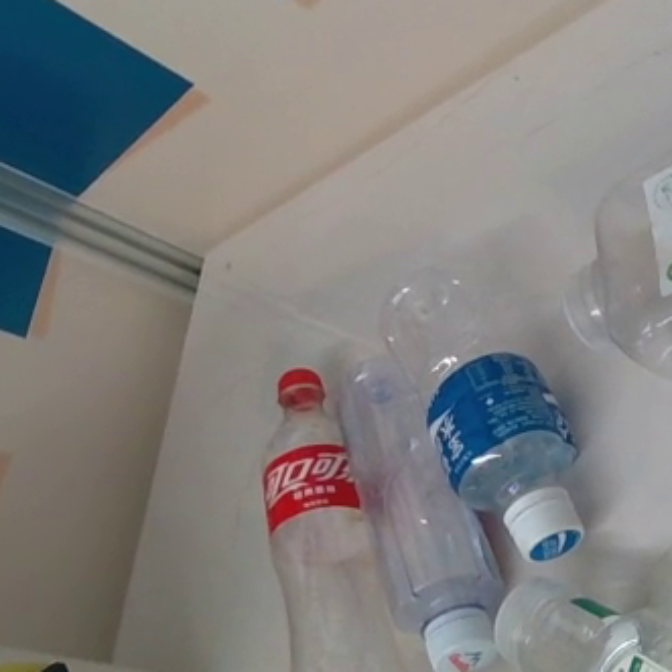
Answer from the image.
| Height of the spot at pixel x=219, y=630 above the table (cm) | 0.0 |
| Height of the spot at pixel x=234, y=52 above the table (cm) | 12.3 |
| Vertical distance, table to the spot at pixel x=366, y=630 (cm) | 2.5 |
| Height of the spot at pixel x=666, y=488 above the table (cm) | 0.0 |
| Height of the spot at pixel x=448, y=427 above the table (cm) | 5.9 |
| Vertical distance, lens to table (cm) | 29.2 |
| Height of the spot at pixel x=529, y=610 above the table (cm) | 4.3 |
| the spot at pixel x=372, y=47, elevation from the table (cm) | 6.3 |
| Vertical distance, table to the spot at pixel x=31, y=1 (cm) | 23.8 |
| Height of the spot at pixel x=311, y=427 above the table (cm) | 4.4 |
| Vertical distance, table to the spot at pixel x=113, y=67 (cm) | 17.5 |
